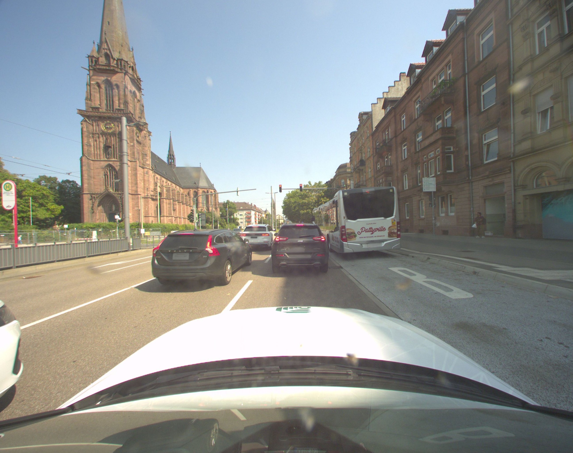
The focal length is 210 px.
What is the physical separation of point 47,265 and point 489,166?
995 inches

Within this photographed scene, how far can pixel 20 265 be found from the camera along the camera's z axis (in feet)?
28.0

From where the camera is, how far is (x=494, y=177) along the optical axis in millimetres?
14160

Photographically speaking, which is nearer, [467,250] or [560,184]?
[467,250]

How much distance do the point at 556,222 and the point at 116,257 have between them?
24623mm

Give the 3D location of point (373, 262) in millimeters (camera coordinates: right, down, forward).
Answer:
(3223, 1409, 8283)

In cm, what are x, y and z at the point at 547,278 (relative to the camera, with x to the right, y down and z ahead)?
(527, 109, 441)

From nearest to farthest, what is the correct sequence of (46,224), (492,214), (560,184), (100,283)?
(100,283)
(560,184)
(492,214)
(46,224)

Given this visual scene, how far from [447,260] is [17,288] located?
520 inches

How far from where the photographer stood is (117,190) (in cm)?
5885

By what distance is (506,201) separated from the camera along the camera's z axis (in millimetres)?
13491

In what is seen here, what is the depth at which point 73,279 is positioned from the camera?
721 centimetres

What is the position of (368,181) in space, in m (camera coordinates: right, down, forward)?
(13.66, -7.59, 37.53)

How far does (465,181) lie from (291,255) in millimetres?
16820

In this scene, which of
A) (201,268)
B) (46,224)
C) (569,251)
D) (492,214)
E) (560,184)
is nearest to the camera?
(201,268)

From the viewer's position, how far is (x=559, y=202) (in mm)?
11473

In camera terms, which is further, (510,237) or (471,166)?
(471,166)

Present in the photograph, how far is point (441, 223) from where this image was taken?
1926 centimetres

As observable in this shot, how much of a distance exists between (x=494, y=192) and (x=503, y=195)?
35.5 inches

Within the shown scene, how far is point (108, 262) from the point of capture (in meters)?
11.4

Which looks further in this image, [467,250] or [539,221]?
[539,221]

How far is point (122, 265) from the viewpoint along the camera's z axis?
32.7 feet

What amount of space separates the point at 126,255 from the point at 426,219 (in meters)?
25.7
